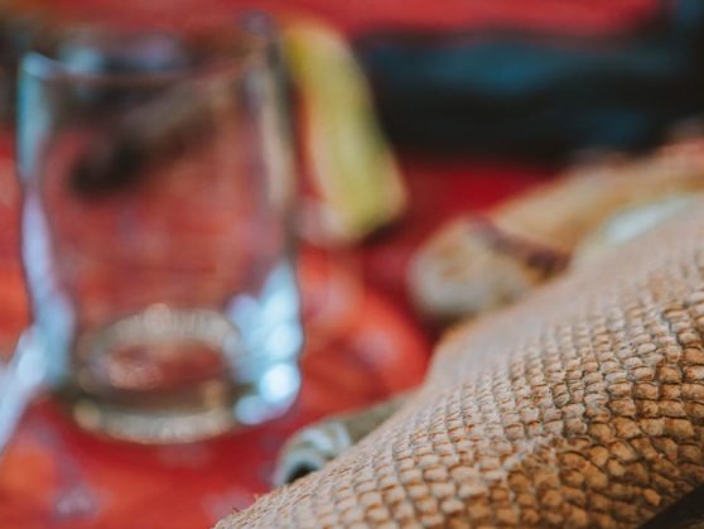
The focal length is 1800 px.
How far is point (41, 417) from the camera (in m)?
0.443
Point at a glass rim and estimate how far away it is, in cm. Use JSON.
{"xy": [211, 68], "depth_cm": 43.5}
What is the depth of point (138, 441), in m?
0.436
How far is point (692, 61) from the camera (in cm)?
58.7
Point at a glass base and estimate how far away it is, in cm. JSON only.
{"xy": [173, 379], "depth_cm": 46.1}
